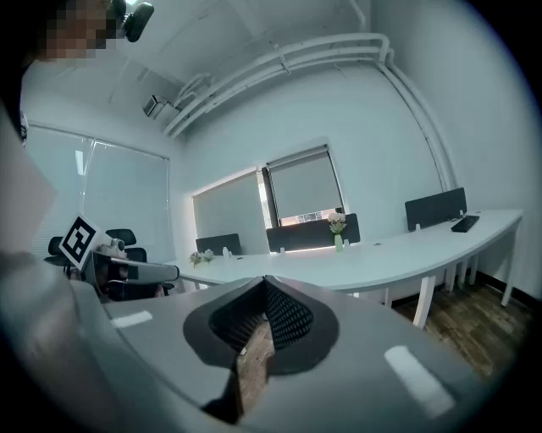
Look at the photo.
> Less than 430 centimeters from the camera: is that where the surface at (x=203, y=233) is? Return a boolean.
True
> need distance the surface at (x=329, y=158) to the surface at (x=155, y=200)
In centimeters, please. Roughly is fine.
226 centimeters.
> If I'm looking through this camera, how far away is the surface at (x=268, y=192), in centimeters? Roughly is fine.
149 centimeters.
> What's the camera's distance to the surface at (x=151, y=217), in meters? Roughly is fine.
1.35 meters.
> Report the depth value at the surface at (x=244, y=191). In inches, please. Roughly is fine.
60 inches.
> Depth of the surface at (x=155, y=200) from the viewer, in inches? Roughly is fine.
56 inches.
